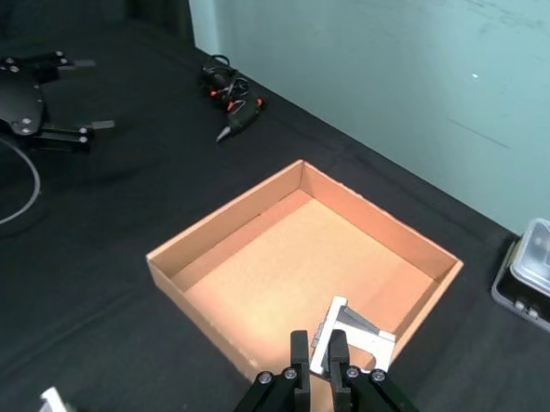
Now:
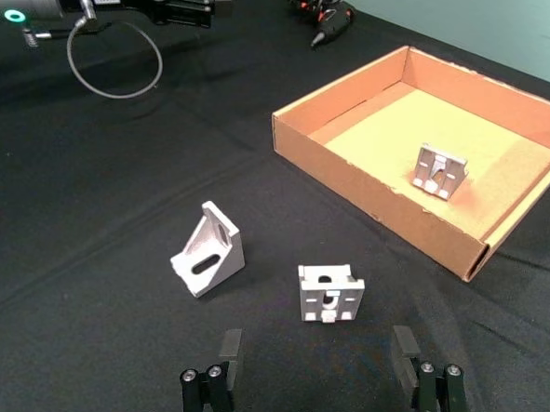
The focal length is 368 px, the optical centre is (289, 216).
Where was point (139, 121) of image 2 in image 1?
[14, 240]
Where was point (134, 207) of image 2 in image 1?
out of view
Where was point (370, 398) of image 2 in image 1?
out of view
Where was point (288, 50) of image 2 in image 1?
[193, 144]
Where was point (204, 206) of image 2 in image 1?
[44, 395]
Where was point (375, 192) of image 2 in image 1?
[237, 356]
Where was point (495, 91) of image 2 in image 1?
[378, 217]
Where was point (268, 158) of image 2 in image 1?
[147, 292]
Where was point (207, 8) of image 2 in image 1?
[83, 139]
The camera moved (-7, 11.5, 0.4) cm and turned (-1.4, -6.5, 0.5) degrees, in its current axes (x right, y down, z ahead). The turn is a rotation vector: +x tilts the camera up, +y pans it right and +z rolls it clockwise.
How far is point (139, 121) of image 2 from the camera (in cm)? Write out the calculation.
In image 1: (14, 240)
Lens distortion: small
Without the rotation = (14, 240) rotated by (1.4, 6.5, -0.5) degrees = (75, 232)
Disparity in y = 232 - 121 = 111 px
Pixels from centre = 232 - 216 = 16 px
Depth = (focal length * move down - pixels from centre * move ahead) / disparity = (368 * 11.5 - 16 * 0.4) / 111 = (4232 - 6.4) / 111 = 4225.6 / 111 = 38.1 cm
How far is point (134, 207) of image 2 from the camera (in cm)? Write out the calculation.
In image 1: out of view, so can't triangulate
Depth by eye ≈ 29.7 cm
